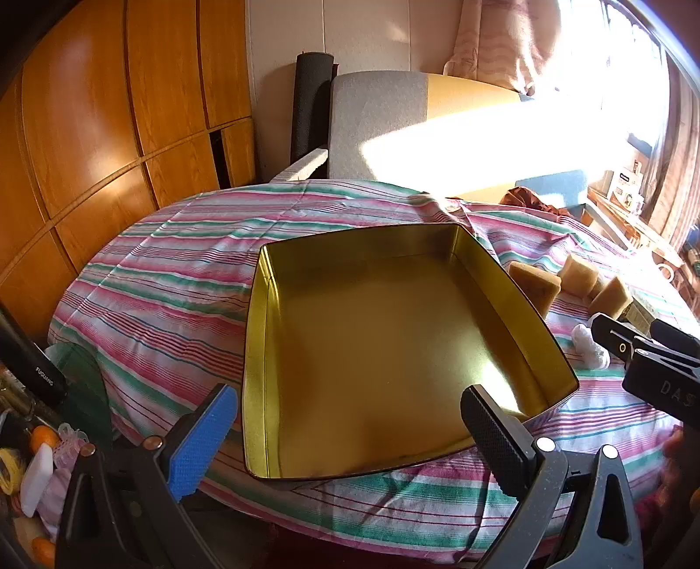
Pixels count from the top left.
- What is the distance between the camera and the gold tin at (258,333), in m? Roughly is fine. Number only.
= 0.26
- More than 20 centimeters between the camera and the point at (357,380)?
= yes
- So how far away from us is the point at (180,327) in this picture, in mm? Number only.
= 298
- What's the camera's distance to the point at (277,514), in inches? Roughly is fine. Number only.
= 6
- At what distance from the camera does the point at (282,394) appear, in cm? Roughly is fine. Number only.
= 24
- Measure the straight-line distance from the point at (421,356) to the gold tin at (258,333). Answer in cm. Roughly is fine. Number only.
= 16
